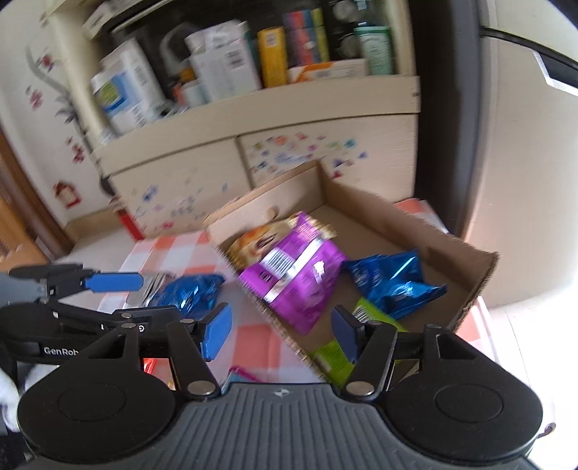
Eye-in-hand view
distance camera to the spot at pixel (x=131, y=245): 100.2 cm
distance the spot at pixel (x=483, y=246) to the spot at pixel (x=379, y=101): 28.3 cm
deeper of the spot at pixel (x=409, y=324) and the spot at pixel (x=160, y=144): The spot at pixel (x=160, y=144)
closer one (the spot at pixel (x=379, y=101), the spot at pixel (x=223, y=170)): The spot at pixel (x=379, y=101)
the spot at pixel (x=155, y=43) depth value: 32.8 cm
